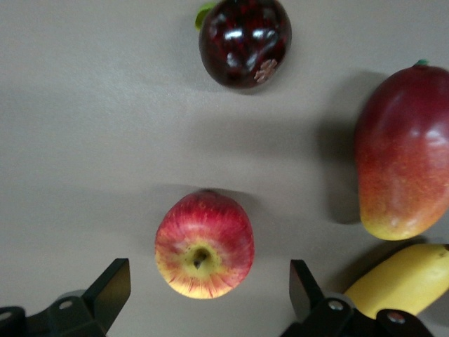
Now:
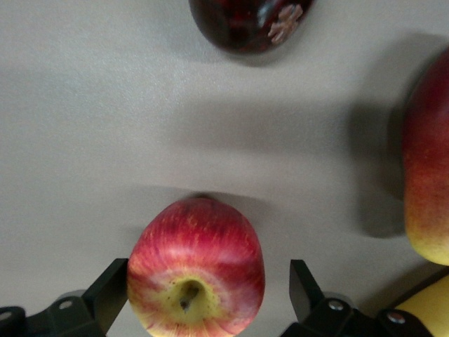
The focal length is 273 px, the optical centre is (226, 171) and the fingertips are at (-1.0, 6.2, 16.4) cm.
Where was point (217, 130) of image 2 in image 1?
[219, 141]
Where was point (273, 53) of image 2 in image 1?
[260, 86]
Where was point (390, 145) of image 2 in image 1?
[348, 152]
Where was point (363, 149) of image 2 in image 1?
[329, 155]
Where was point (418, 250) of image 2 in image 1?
[369, 231]
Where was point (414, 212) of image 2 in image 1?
[363, 201]
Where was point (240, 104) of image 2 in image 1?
[236, 122]
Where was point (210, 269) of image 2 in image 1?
[215, 237]
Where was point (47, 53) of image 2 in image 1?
[93, 84]
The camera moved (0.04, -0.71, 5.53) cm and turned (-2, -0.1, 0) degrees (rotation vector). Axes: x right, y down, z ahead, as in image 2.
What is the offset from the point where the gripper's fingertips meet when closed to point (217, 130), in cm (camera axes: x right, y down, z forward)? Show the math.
In image 1: (219, 141)
Lens distortion: small
Without the rotation = (219, 141) rotated by (2, 0.1, 0) degrees = (219, 131)
Shift in x = 219 − 217 = 2 px, too small to triangulate
Estimated depth ≈ 17.0 cm
Right of the camera = (x − centre x) × depth / focal length = (217 − 226) × 17.0 / 273 = -0.6 cm
Down from the camera = (y − centre y) × depth / focal length = (130 − 171) × 17.0 / 273 = -2.6 cm
From the fingertips = (right, down, depth) − fingertips = (-0.6, -2.6, 17.0) − (-1.0, 6.2, 16.4) = (0.4, -8.8, 0.6) cm
Between the fingers? no
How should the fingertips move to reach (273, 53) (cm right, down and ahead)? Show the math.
In image 1: (260, 86)
Lens distortion: small
Without the rotation = (260, 86) rotated by (2, 0.1, 0) degrees = (261, 75)
Shift in y = 75 − 53 = 22 px
Pixels from centre = 75 − 171 = -96 px
Depth = (focal length × move down − pixels from centre × move ahead) / shift = (273 × (-0.71) − (-96) × 5.53) / 22 = (-193.83 − (-530.88)) / 22 = 337.05 / 22 = 15.3 cm
Right of the camera = (x − centre x) × depth / focal length = (273 − 226) × 15.3 / 273 = 2.6 cm
Down from the camera = (y − centre y) × depth / focal length = (53 − 171) × 15.3 / 273 = -6.6 cm
From the fingertips = (right, down, depth) − fingertips = (2.6, -6.6, 15.3) − (-1.0, 6.2, 16.4) = (3.6, -12.8, -1.1) cm
Between the fingers? no
